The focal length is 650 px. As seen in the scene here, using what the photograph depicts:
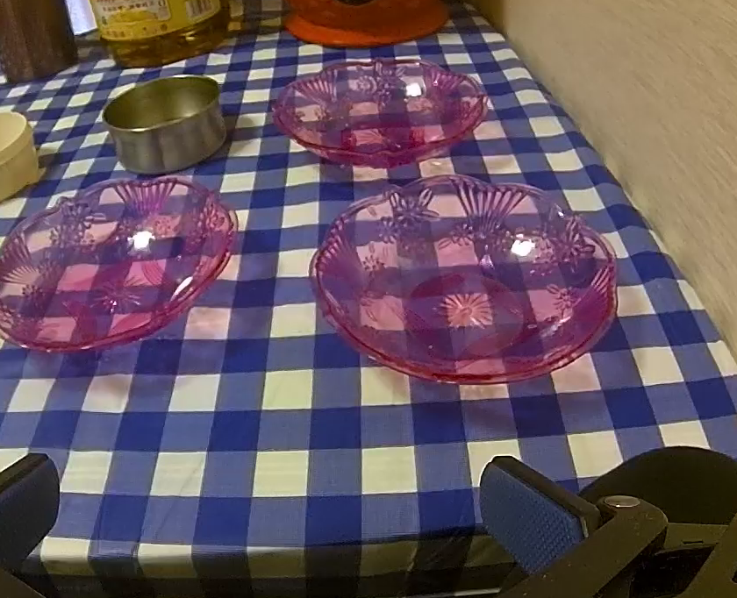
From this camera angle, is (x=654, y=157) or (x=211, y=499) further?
(x=654, y=157)

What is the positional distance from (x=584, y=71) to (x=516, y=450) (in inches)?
14.88

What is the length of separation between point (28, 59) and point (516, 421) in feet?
2.51

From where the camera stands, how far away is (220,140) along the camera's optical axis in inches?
22.62

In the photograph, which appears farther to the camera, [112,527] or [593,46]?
[593,46]

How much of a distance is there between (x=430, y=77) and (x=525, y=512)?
52.8cm

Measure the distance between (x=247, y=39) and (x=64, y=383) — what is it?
1.825 feet

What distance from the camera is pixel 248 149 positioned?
0.57 m

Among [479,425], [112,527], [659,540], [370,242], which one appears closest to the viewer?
[659,540]

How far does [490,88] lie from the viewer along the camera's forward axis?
0.64 metres

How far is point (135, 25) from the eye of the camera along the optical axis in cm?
69.5

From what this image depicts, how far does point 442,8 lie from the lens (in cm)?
76.1

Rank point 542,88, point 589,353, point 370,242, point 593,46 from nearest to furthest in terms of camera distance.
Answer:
1. point 589,353
2. point 370,242
3. point 593,46
4. point 542,88

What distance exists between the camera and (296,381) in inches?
14.76

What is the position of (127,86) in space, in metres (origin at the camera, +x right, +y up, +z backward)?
(-0.277, 0.253, -0.708)

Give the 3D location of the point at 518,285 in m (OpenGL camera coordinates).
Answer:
(0.098, 0.009, -0.424)

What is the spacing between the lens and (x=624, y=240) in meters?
0.45

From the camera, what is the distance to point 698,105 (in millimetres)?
382

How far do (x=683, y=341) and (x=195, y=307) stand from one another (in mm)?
317

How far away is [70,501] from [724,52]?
1.503 feet

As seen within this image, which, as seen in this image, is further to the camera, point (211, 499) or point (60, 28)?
point (60, 28)

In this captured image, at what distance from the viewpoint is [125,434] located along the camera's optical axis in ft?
1.14

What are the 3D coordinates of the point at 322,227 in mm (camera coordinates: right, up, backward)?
(-33, 52, -480)
